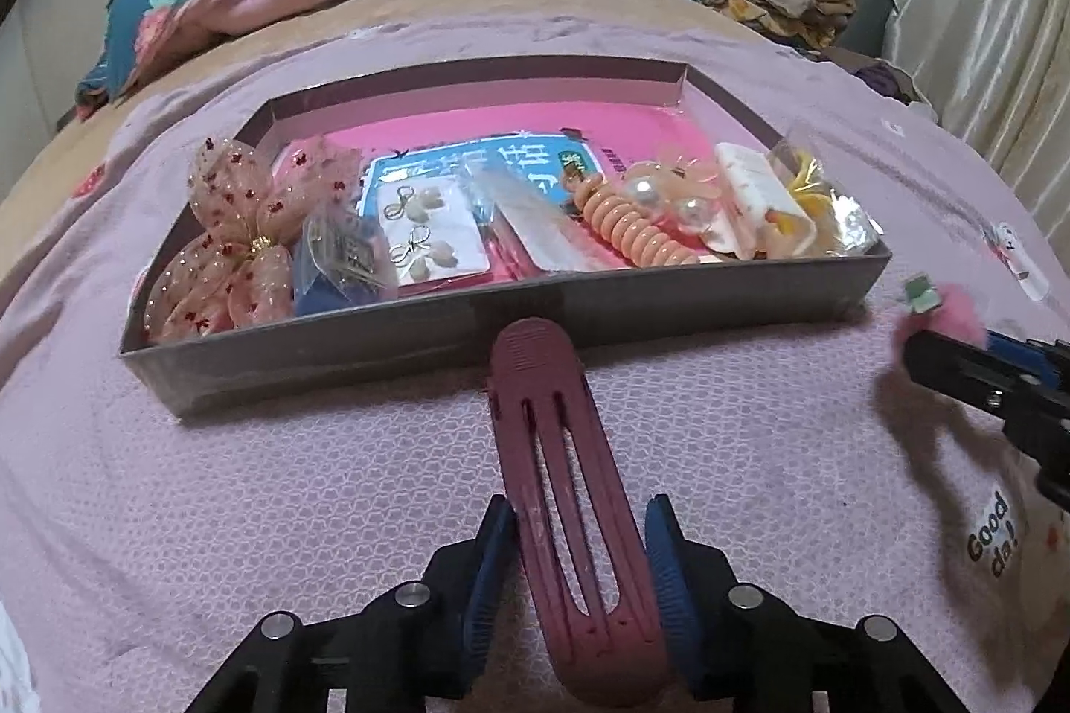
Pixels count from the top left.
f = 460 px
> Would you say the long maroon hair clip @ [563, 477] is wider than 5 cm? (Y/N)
N
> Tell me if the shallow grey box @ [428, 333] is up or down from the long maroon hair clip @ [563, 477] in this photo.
up
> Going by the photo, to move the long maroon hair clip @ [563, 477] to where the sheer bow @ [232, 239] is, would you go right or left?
left
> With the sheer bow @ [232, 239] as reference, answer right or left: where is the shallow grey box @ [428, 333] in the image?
right
